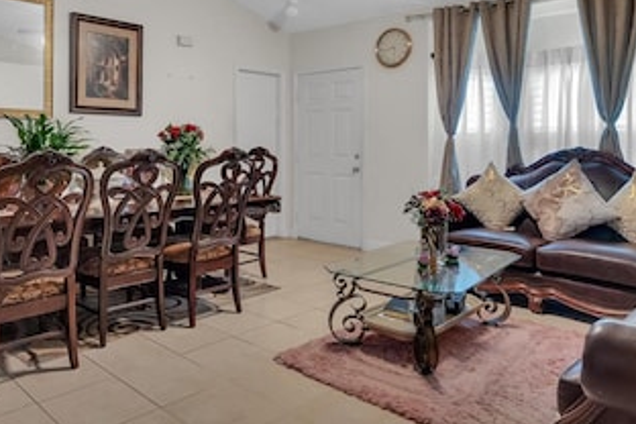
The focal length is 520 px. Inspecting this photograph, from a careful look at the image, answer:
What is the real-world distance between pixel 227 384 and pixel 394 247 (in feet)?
5.42

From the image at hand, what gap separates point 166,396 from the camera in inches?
95.6

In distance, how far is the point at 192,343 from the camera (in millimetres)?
3046

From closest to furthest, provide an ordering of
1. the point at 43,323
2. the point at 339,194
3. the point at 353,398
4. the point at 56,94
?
1. the point at 353,398
2. the point at 43,323
3. the point at 56,94
4. the point at 339,194

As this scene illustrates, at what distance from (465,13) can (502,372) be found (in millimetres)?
3358

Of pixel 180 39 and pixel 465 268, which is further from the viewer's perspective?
pixel 180 39

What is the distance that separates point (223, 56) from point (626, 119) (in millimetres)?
3664

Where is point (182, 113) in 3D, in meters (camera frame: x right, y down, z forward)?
(-1.42, -1.02, 5.06)

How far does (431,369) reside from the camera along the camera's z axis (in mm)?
2846

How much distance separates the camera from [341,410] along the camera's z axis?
2.46 metres

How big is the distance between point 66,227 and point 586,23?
4.27 meters

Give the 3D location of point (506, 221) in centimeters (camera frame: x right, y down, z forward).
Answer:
(142, 3, 453)

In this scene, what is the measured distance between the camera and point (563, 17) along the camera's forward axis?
4.97 m

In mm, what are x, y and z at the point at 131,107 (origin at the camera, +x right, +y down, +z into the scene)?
(-1772, -988, 4538)

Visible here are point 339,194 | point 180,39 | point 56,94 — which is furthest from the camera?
point 339,194

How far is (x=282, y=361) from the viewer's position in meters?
2.87

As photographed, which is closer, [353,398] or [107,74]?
[353,398]

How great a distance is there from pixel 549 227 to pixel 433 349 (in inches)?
76.1

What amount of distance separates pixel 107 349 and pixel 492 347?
2.16 meters

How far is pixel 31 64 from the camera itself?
3.76 meters

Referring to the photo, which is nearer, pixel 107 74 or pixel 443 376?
pixel 443 376

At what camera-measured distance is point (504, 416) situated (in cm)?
253

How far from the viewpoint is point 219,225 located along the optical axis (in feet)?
11.3
